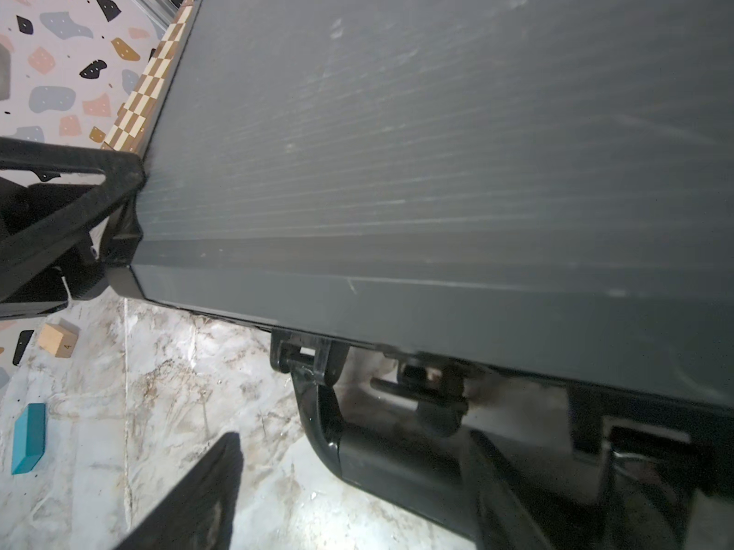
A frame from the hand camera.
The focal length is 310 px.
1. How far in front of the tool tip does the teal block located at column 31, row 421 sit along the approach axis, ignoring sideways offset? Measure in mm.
169
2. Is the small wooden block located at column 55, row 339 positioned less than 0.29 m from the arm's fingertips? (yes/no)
No
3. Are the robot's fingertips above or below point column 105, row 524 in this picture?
Above
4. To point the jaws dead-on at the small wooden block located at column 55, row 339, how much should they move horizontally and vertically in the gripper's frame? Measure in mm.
left 349, down 141
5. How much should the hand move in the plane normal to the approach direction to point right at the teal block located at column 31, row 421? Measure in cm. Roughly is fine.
left 35, down 20
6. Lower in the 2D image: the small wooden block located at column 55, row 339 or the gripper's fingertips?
The gripper's fingertips
